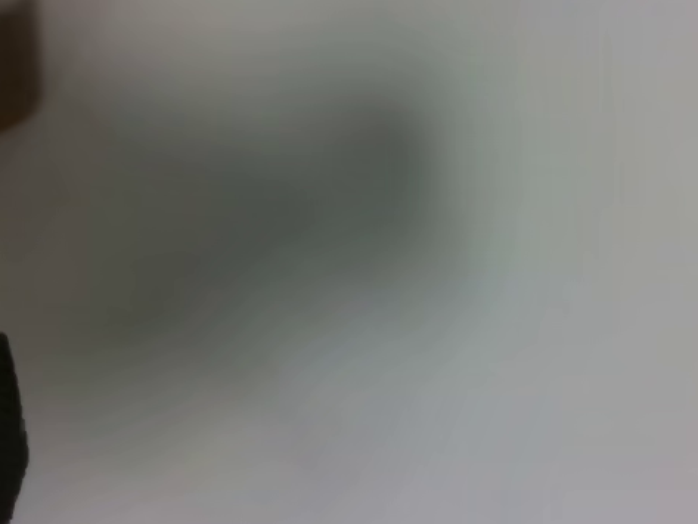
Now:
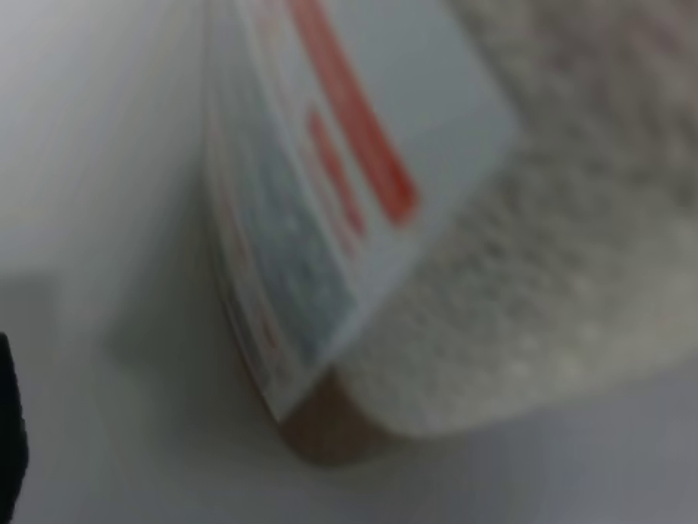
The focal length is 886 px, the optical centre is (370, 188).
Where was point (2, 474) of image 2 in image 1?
on the gripper
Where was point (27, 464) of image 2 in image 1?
on the gripper
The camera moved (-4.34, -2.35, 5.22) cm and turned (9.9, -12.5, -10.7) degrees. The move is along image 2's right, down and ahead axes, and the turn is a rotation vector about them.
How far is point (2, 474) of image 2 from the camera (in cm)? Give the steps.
Same point in image 1: it moves with the camera, so can't triangulate
Estimated depth ≈ 11.3 cm
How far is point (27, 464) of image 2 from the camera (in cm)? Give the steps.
Same point in image 1: it moves with the camera, so can't triangulate
Estimated depth ≈ 12.1 cm
